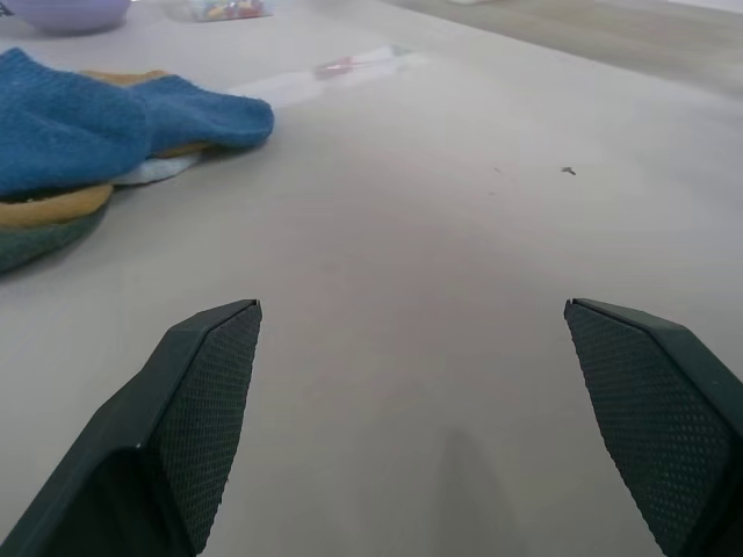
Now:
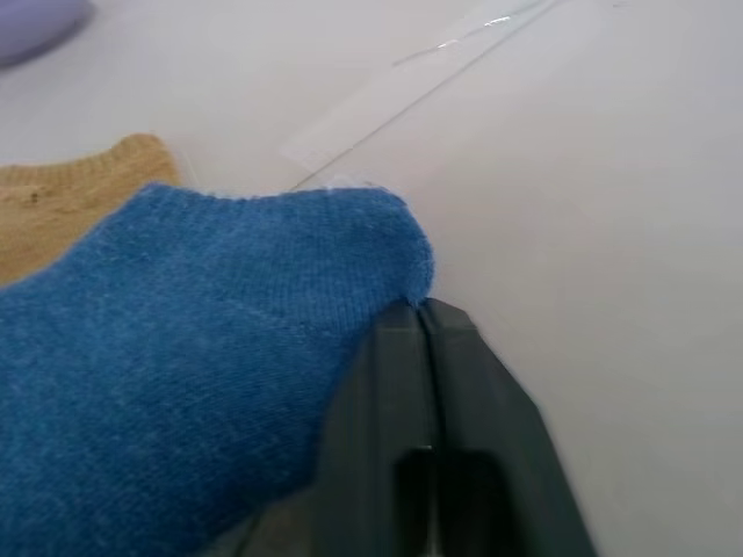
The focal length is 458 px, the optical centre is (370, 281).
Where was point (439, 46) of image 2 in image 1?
[302, 61]
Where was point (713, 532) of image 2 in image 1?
[316, 165]
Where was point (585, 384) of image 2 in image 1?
[298, 141]
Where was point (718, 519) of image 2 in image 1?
[319, 163]
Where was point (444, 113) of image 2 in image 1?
[291, 81]
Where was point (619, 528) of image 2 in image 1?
[291, 163]
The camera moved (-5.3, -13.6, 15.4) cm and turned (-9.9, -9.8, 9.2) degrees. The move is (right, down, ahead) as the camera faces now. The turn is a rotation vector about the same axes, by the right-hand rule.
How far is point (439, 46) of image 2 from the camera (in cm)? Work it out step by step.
Same point in image 1: (302, 61)
Lens distortion: small
Without the rotation = (302, 61) rotated by (9.9, 9.8, -9.2) degrees = (334, -32)
Disparity in x = 334 - 439 = -105 px
Pixels from centre = 334 - 370 = -36 px
Depth = (focal length * move right - pixels from centre * move ahead) / disparity = (458 * (-5.3) - (-36) * 15.4) / (-105) = (-2427.4 - (-554.4)) / (-105) = -1873 / (-105) = 17.8 cm
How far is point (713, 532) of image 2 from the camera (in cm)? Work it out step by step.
Same point in image 1: (316, 165)
Lens distortion: too large to triangulate
Depth: about 6.8 cm
